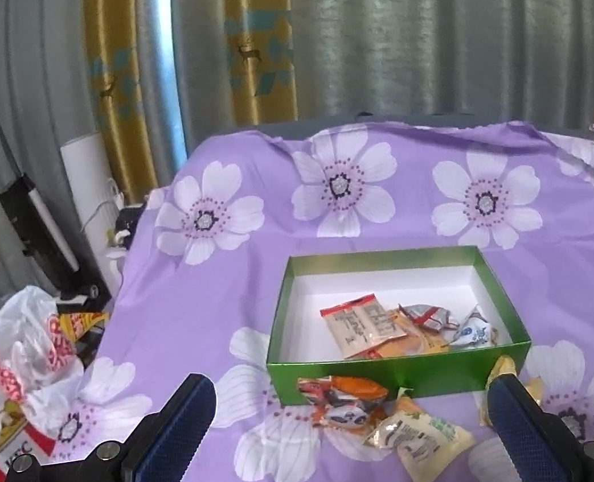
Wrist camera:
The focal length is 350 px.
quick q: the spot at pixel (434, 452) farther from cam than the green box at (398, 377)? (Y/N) N
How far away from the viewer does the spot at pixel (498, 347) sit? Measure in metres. around 0.290 metres
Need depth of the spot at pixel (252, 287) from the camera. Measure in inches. around 21.6 inches
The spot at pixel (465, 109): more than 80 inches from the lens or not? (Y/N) N
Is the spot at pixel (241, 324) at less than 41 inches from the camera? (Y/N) Y
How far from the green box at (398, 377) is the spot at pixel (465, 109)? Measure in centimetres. around 102.8 centimetres
